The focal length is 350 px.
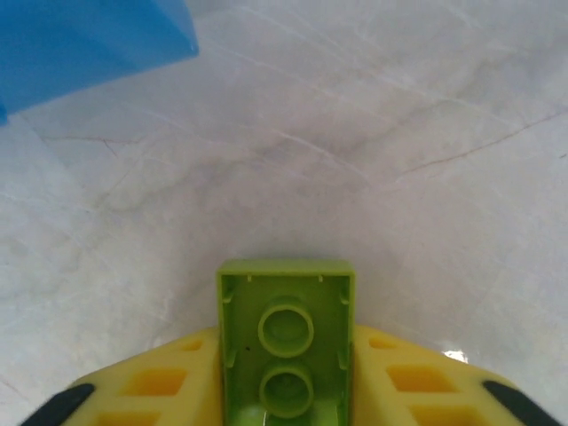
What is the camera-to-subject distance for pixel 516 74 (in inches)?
3.28

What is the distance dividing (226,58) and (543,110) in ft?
0.258

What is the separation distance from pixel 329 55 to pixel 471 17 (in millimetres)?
34

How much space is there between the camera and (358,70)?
85 millimetres

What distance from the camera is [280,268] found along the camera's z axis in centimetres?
7.9

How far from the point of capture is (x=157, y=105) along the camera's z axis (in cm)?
9.0

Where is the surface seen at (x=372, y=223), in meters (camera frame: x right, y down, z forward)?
(0.024, 0.002, 0.090)

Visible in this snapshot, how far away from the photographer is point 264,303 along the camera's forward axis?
3.22 inches

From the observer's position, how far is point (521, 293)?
0.296ft

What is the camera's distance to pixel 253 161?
9.0cm

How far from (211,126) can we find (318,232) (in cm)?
3.9

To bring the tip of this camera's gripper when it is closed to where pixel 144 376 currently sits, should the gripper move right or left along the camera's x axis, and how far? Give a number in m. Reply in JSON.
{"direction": "left", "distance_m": 0.029}

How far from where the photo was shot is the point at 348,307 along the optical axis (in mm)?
78

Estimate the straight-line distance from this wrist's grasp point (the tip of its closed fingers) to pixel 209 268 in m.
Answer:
0.029

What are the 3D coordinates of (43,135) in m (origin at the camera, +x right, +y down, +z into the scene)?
(-0.063, -0.021, 0.093)

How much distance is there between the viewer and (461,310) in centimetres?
9.2

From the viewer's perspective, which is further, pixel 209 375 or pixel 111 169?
pixel 111 169

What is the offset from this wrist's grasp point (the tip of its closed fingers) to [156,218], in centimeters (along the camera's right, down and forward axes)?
(-3.5, -3.4, 0.1)

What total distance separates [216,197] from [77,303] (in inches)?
2.01

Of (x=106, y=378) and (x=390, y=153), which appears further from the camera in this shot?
(x=390, y=153)

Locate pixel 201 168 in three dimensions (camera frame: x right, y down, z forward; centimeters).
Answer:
(-2.0, -1.2, 9.1)
